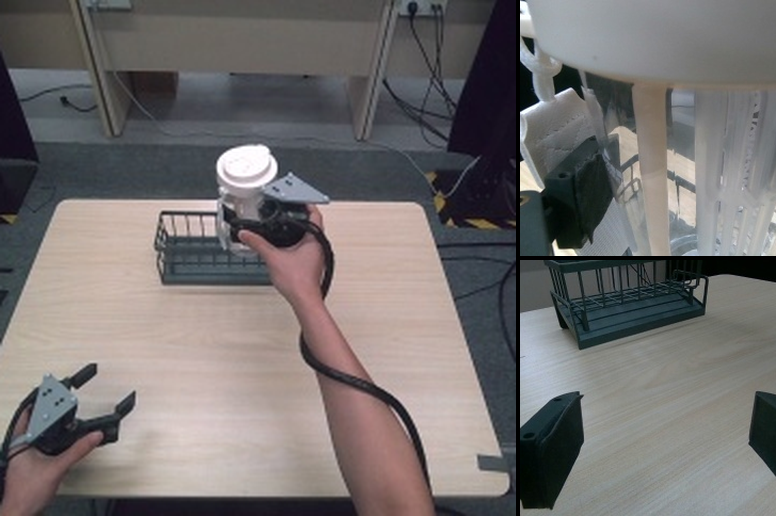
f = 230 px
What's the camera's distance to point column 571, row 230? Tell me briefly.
Roughly 0.073 metres.

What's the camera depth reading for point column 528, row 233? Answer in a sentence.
The camera is 0.056 metres from point column 528, row 233.

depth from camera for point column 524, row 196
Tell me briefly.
Approximately 0.068 metres.

